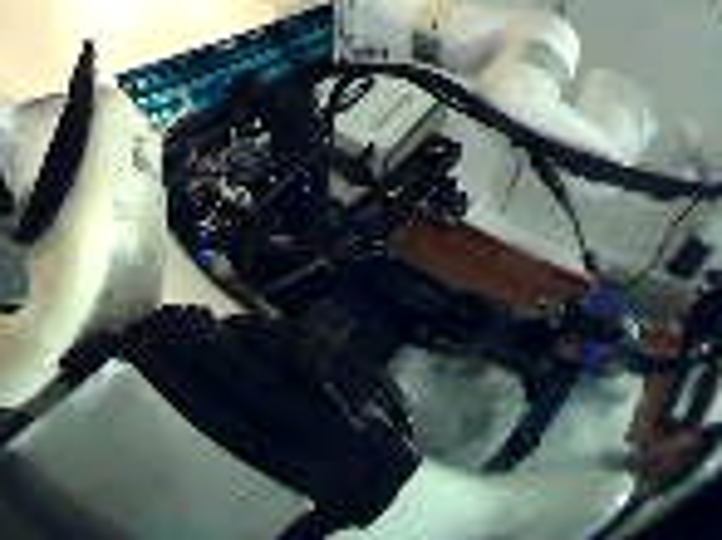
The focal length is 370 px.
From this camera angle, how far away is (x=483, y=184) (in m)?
1.622

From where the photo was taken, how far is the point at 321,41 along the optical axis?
466 mm

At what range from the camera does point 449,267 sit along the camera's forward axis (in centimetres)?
167.0

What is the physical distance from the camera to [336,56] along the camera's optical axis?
507 mm

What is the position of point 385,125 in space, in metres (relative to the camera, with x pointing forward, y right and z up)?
(1.272, 0.090, 0.470)

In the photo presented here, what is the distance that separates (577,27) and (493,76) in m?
0.949

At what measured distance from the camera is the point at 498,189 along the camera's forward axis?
1.603m

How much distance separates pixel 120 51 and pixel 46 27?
6.8 centimetres

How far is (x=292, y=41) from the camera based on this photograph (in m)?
0.425

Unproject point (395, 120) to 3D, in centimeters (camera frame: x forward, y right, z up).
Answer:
(128.0, 12.6, 48.9)

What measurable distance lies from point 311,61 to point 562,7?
95.8 centimetres

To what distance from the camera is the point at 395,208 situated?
0.320 metres

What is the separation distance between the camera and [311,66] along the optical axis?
485 millimetres

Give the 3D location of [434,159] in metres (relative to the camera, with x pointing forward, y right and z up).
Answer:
(0.338, 0.064, 0.090)

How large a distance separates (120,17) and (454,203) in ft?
1.028

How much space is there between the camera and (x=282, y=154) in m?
0.606

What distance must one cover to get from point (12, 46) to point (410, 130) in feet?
4.004
